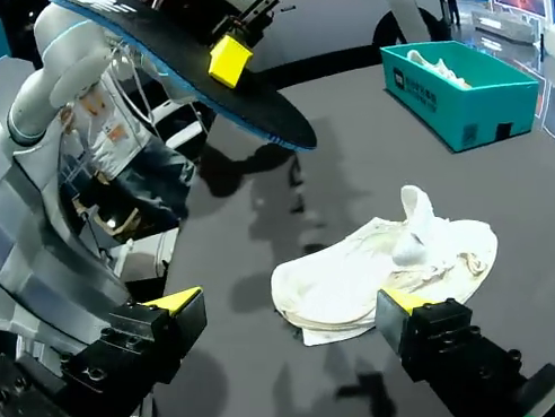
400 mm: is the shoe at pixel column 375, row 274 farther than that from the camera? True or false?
false
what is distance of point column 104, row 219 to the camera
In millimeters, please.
Looks like 1605 mm.
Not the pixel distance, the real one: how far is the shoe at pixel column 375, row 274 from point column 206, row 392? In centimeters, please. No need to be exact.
I get 28 cm.
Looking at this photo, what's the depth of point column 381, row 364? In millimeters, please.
Estimated at 217 mm.
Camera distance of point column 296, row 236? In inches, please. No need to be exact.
Depth: 15 in.
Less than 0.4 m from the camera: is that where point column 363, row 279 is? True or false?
true
